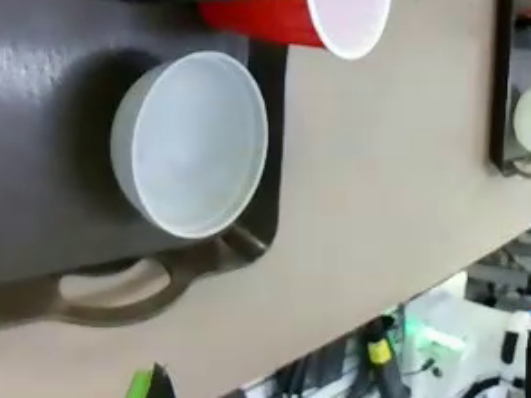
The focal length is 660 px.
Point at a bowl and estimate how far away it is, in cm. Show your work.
Location: (191, 136)
Edge pixels: (189, 55), (189, 237)
Span in pixels = 237 - 55 = 182 px
Actual span ≈ 11.5 cm
Depth = focal length × actual span / span in pixels = 660 × 11.5 / 182 = 41.7 cm
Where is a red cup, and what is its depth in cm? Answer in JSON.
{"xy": [341, 4], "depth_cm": 42.9}
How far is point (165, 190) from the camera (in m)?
0.42
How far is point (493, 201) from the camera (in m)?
0.99
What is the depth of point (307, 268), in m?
0.60
